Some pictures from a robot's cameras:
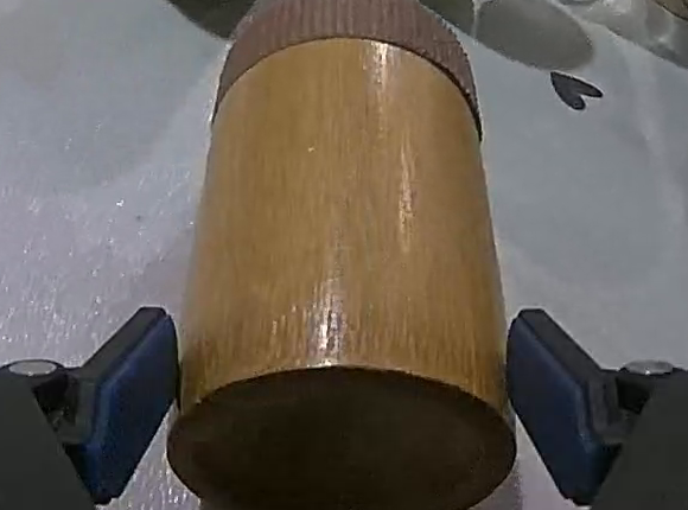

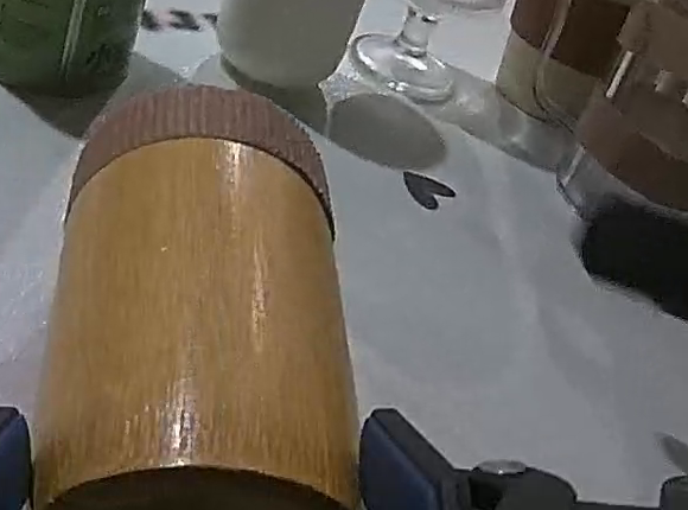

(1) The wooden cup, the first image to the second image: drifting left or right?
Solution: Left.
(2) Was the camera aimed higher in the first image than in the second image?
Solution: No.
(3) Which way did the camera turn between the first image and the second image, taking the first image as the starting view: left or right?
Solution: Right.
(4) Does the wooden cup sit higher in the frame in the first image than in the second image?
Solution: Yes.
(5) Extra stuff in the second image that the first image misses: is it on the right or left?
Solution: Right.
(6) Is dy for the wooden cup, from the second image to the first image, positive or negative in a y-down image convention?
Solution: Negative.
